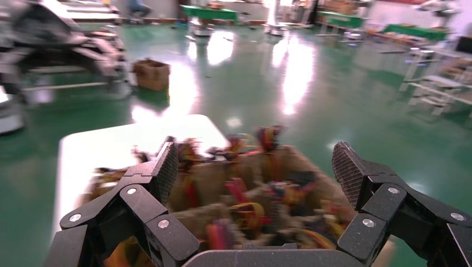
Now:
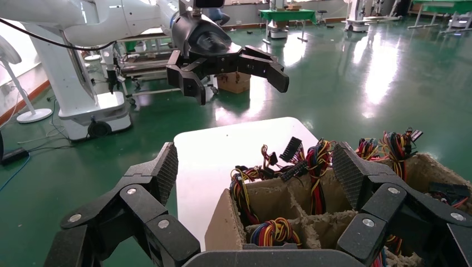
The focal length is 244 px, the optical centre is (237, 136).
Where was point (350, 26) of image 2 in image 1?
[269, 29]
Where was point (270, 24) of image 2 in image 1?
[194, 21]
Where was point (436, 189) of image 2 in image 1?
[293, 176]
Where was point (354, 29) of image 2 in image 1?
[273, 32]
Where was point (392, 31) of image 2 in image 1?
[304, 37]
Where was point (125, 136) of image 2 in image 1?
[12, 140]
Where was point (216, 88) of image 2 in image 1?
[133, 84]
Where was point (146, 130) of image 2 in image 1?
[44, 132]
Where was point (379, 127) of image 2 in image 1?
[291, 123]
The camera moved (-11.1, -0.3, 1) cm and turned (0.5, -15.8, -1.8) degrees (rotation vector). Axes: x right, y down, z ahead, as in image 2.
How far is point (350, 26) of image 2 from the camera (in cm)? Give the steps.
Same point in image 1: (269, 29)
Lens distortion: small
With the camera's turn undone = (269, 29) rotated by (-0.5, 15.8, 1.8) degrees = (345, 25)
Shift in x = 345 - 350 = -5 px, too small to triangulate
Depth by eye ≈ 602.2 cm
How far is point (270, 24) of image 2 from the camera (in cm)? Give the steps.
Same point in image 1: (194, 21)
Lens distortion: small
With the camera's turn undone = (194, 21) rotated by (-0.5, 15.8, 1.8) degrees = (265, 24)
Shift in x = 265 - 270 = -5 px, too small to triangulate
Depth by eye ≈ 551.0 cm
